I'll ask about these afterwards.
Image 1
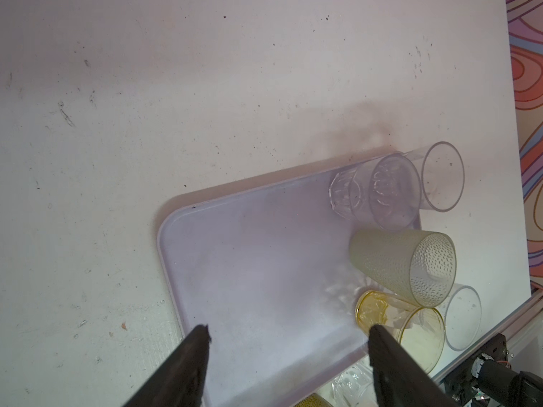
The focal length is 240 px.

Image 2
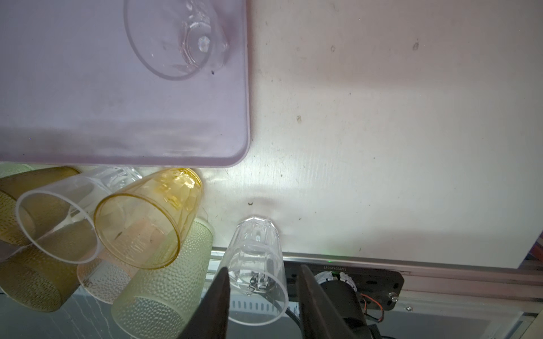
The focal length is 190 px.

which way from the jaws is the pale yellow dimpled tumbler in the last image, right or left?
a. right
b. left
b.
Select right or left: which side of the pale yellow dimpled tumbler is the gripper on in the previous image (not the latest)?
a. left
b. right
a.
